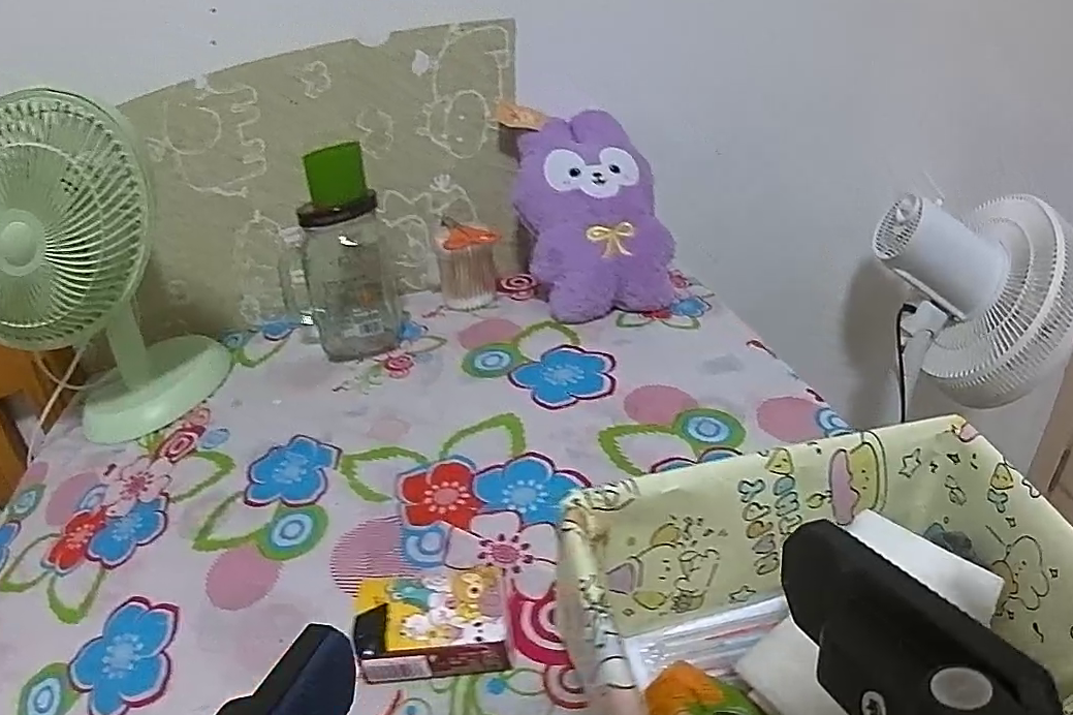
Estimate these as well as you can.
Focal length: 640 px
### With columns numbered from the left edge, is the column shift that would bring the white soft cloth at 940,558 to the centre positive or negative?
negative

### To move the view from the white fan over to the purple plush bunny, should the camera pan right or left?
left

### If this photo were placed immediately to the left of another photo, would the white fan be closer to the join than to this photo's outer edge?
yes

